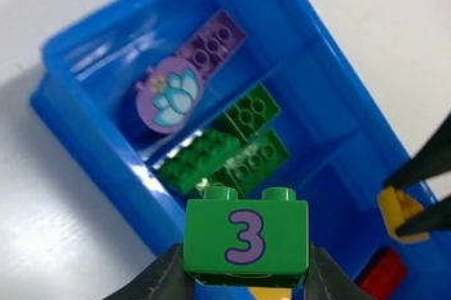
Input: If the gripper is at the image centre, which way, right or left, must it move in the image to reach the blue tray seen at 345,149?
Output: right
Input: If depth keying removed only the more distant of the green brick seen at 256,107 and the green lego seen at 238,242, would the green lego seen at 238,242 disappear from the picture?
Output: no
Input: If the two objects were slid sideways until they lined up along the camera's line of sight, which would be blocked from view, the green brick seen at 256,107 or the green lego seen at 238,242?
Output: the green brick
